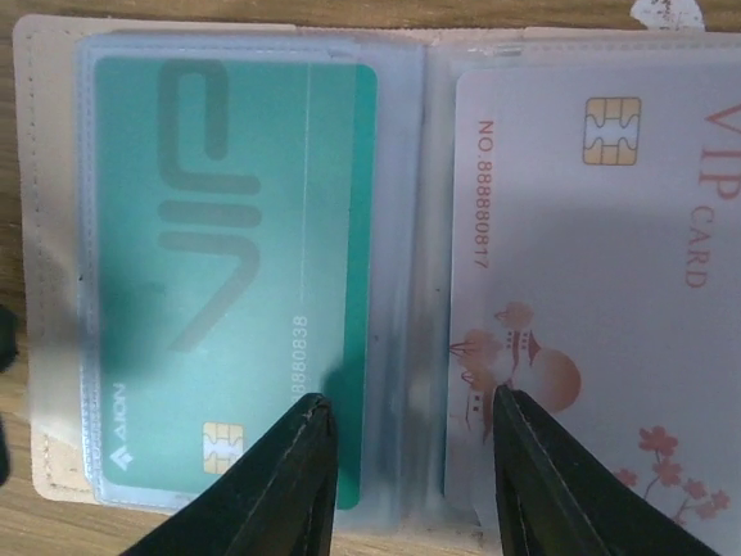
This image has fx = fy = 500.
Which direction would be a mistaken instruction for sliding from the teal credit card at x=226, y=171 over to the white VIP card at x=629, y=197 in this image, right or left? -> Left
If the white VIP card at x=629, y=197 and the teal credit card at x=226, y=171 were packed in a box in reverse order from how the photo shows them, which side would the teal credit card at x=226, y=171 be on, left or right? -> Right
